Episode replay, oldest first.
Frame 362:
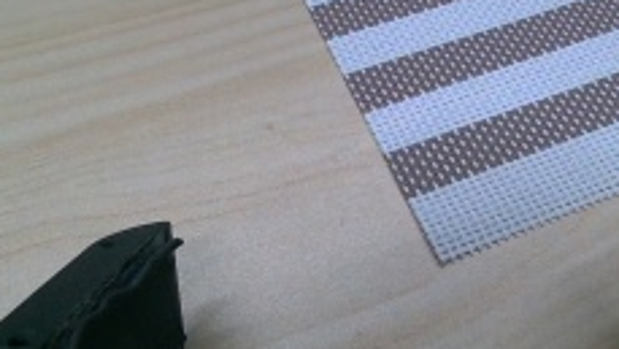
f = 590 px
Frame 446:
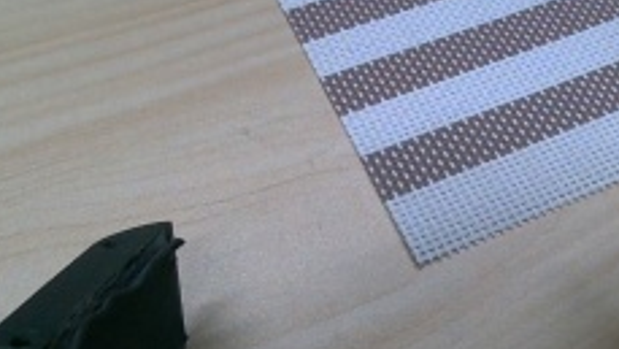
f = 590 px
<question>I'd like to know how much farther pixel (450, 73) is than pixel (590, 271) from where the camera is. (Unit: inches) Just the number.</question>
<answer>1.1</answer>
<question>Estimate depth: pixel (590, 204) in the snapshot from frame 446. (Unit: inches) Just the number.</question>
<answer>4.4</answer>
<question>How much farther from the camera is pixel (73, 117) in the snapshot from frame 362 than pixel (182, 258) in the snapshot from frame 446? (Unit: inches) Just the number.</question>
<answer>0.8</answer>
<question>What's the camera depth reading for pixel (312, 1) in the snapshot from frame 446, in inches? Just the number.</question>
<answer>5.8</answer>
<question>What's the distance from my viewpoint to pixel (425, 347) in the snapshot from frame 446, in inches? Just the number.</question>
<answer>3.9</answer>
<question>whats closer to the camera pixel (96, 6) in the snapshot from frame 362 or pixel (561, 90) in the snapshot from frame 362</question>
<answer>pixel (561, 90) in the snapshot from frame 362</answer>
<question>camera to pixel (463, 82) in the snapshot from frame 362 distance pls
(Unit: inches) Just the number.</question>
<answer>5.1</answer>
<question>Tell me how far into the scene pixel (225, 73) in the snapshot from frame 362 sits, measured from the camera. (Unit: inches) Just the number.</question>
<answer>5.3</answer>
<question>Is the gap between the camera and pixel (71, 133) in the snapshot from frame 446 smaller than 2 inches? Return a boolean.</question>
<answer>false</answer>
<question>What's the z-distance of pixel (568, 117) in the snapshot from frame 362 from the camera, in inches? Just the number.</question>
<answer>4.8</answer>
